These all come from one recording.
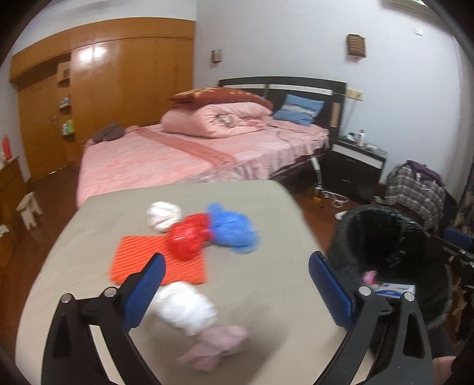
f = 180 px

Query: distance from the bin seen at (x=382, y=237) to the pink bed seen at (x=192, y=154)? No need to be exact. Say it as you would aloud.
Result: eight hundred thirty-five millimetres
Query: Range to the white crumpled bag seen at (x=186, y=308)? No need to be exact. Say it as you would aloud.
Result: one hundred sixty-four millimetres
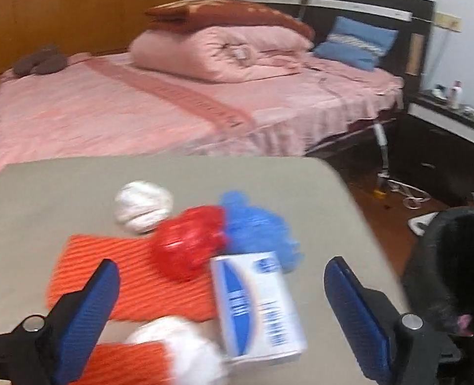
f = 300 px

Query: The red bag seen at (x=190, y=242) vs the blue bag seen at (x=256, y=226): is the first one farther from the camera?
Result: no
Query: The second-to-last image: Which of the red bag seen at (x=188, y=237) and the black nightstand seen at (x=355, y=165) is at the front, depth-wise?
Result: the red bag
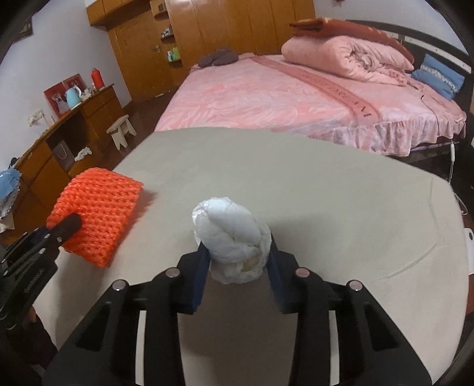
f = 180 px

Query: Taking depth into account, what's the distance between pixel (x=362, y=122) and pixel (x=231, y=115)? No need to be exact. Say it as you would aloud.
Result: three hundred eighty-six millimetres
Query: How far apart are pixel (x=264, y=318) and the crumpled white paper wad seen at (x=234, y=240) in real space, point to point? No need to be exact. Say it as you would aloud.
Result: sixty-two millimetres
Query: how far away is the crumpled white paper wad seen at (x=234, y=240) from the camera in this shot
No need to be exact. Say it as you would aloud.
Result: ninety-eight millimetres
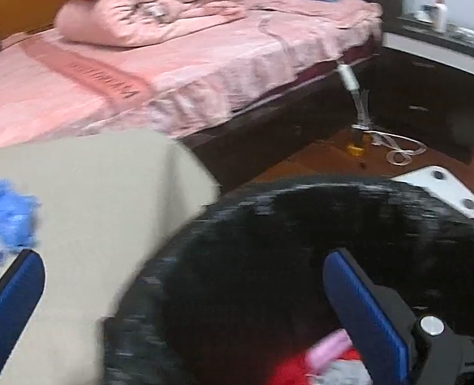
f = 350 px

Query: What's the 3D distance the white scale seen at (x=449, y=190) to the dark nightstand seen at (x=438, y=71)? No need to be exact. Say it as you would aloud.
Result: four hundred forty-one millimetres
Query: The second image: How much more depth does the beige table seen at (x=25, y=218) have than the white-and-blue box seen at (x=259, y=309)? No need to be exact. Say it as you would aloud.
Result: ninety-eight millimetres
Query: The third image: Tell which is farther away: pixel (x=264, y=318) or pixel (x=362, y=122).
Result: pixel (x=362, y=122)
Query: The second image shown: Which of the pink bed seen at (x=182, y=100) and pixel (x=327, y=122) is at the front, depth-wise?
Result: the pink bed seen at (x=182, y=100)
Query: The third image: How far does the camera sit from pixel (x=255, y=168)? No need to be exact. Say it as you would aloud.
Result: two hundred two millimetres
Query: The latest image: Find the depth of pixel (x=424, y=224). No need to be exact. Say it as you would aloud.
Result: two hundred ninety-six millimetres
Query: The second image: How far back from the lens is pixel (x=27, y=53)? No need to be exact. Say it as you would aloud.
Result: two thousand one hundred fifty-six millimetres
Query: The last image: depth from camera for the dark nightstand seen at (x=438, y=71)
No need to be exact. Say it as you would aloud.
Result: one thousand one hundred millimetres
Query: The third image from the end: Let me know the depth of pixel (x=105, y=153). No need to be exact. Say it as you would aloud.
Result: six hundred one millimetres
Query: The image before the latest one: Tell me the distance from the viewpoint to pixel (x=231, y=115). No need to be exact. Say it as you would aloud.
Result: four hundred forty-eight millimetres
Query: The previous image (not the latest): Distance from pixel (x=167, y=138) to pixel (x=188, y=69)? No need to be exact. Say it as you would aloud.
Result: two thousand seven hundred eighty-one millimetres
